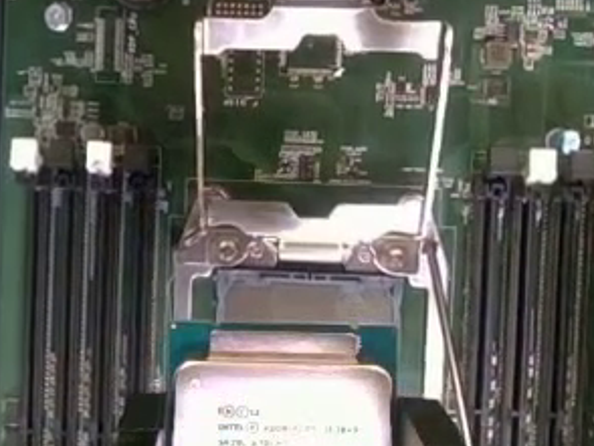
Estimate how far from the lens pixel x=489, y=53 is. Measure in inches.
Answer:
Roughly 8.7 inches.
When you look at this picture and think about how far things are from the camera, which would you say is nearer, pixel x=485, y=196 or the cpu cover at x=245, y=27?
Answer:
The cpu cover at x=245, y=27 is closest.
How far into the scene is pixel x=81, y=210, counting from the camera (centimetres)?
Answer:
Approximately 22.0 centimetres.
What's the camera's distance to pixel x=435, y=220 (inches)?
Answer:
It's 8.9 inches away.
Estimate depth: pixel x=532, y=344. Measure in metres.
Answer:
It's about 0.226 metres away.
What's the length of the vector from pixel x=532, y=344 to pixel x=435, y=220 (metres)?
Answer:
Looks like 0.042 metres.
